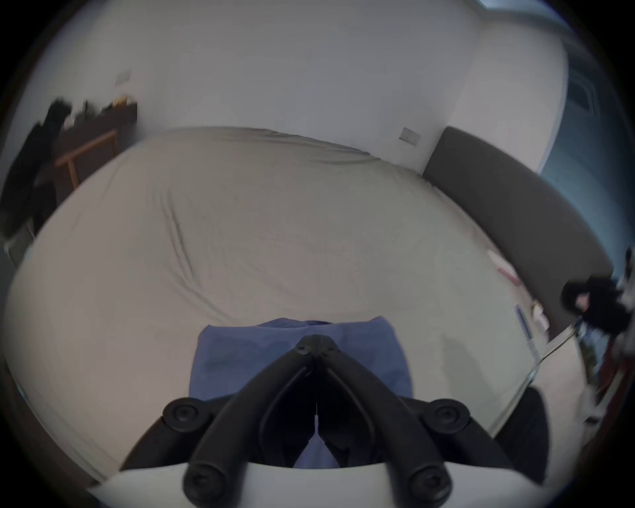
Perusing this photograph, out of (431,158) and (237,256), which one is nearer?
(237,256)

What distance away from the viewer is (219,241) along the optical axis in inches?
11.88

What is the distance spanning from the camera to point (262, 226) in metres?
0.358

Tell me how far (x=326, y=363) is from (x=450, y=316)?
1.210 ft

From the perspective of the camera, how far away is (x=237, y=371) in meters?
0.145

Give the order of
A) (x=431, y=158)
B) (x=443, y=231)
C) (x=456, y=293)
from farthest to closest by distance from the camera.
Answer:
(x=431, y=158)
(x=443, y=231)
(x=456, y=293)

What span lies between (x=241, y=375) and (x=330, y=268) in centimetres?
22.3

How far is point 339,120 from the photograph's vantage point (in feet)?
3.372

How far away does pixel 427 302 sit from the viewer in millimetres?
323

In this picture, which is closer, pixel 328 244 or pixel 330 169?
pixel 328 244

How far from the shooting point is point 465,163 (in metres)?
0.905

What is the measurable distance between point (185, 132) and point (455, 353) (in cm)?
143.1

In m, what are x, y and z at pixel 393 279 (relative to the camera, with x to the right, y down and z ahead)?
(0.147, 0.048, 0.345)

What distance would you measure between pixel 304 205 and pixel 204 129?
1.001m

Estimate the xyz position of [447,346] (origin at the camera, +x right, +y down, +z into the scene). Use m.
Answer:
(0.232, 0.165, 0.258)

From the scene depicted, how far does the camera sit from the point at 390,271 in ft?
1.178

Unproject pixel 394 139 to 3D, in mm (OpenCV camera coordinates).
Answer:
(563, -848, 1146)

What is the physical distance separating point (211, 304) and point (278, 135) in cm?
106.9

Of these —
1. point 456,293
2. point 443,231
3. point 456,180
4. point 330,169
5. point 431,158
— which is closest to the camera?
point 456,293

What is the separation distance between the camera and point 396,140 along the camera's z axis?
3.757 feet

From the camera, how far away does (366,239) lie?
416 mm

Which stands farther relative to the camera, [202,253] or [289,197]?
[289,197]

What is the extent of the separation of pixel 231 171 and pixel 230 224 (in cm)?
26.8
